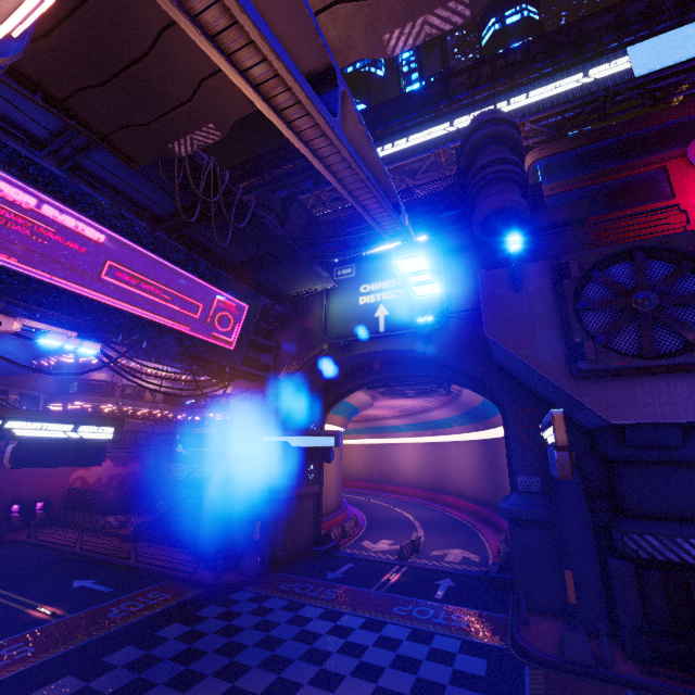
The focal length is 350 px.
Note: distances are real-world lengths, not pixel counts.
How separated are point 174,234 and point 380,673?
17.7 m

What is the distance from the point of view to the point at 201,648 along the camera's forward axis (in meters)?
11.6

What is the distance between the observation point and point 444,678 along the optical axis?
10.3 meters

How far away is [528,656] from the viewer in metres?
11.4

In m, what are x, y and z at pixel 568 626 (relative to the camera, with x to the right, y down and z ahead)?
(7.16, 9.02, 11.26)

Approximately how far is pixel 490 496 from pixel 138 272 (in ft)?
112

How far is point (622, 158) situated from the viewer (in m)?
33.0

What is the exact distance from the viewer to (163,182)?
13.0 metres

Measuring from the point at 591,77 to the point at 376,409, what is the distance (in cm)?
4342

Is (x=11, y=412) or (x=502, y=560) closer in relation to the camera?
(x=11, y=412)

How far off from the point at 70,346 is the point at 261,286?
52.5 feet

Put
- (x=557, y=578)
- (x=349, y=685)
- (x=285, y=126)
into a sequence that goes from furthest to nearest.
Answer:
(x=557, y=578), (x=349, y=685), (x=285, y=126)

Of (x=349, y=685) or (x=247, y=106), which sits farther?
(x=349, y=685)

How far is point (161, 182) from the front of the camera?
12961 mm

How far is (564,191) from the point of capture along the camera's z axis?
34.2 m

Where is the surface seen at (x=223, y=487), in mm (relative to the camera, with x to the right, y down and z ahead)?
(-7727, 8671, 21594)

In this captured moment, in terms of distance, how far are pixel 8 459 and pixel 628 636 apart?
64.2 feet

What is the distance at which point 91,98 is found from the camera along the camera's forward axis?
672 cm

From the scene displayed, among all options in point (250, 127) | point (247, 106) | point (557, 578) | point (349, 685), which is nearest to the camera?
point (247, 106)

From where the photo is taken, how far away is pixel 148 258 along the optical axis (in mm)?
14531

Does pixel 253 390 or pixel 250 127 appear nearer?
pixel 253 390

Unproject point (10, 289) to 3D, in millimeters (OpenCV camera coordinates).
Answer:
(-10704, -1844, 11031)

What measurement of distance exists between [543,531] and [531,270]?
35.9 ft
